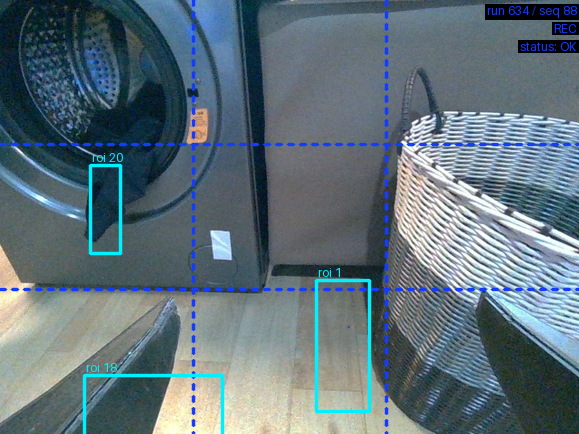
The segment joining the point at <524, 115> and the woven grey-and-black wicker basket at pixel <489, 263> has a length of 13.0 inches.
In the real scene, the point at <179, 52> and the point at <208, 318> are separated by 20.9 inches, point to point.
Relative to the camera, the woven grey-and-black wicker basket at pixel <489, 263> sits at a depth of 15.3 inches.
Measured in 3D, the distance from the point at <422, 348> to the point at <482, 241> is 8.2 inches.
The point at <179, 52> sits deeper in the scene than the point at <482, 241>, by 8.2 inches.
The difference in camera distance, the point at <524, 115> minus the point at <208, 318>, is -8.3 inches.
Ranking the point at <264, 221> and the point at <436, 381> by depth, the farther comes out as the point at <264, 221>.
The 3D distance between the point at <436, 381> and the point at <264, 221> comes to 17.8 inches.
